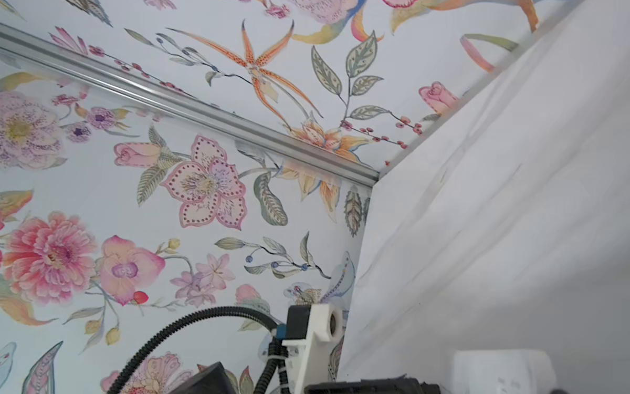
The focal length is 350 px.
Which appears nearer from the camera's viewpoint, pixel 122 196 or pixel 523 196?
pixel 523 196

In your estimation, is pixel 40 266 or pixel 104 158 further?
pixel 104 158

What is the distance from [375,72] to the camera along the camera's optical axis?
1.616 ft

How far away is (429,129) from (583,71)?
30.1cm

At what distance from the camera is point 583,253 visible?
0.206m

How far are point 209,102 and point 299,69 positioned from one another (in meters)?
0.216

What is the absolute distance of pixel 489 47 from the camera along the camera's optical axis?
395 mm

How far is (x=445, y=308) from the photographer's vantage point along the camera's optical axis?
0.338m

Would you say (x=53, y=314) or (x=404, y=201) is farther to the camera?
(x=53, y=314)

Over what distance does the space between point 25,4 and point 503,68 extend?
0.679m

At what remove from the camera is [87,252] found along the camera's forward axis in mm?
630

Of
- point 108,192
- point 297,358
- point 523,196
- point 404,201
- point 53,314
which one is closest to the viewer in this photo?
point 523,196

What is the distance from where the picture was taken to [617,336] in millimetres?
172

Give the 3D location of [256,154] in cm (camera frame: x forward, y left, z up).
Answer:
(74.2, 11.0, 7.9)

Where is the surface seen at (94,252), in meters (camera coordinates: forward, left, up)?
(0.631, 0.351, -0.087)

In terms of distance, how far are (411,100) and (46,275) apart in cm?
61.3

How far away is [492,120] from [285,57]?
30.6 cm

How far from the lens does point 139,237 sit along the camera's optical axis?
65.3 centimetres

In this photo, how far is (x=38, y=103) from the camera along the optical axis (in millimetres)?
673

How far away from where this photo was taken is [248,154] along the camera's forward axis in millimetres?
739

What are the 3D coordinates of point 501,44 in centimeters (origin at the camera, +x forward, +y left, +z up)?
(38.7, -21.7, 16.4)

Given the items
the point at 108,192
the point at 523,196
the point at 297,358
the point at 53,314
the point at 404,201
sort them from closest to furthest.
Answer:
the point at 523,196
the point at 297,358
the point at 404,201
the point at 53,314
the point at 108,192

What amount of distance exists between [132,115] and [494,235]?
0.656 metres
